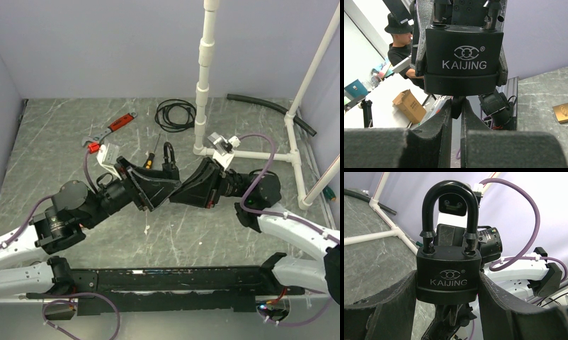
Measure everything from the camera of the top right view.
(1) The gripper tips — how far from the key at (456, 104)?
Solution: 1.6 centimetres
